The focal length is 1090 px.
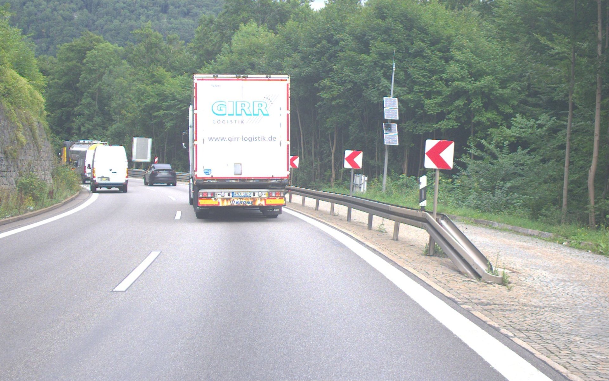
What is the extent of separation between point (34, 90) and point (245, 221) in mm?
20138

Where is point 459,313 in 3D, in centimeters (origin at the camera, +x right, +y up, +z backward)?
(165, -133, -1148)

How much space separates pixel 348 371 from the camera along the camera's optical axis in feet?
27.0

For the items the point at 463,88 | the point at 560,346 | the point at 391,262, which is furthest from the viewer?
the point at 463,88

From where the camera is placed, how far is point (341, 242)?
21741mm

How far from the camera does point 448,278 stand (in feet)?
49.9

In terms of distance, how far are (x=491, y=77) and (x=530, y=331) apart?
187 feet

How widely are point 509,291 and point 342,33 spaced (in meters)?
65.4

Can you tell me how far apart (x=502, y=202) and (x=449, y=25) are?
77.4ft

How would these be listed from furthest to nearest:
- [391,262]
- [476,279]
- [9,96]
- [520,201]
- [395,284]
[520,201] → [9,96] → [391,262] → [476,279] → [395,284]

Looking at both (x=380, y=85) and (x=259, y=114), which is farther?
(x=380, y=85)

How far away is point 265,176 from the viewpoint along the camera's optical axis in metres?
28.0

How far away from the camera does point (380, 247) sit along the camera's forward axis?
66.4 ft

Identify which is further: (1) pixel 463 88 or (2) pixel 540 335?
(1) pixel 463 88

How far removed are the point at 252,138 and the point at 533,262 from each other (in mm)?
9529

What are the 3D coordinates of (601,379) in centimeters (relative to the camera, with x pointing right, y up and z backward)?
(223, -143, -812)

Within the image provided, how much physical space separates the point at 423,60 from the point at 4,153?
38.3m

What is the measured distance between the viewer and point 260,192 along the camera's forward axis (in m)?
28.5

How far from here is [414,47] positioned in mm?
68964

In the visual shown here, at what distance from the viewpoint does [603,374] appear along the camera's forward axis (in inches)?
334

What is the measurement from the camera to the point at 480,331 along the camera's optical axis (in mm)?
10244

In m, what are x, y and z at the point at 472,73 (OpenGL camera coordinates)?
(10.17, 6.73, -65.11)

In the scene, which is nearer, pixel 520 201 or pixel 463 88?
pixel 520 201
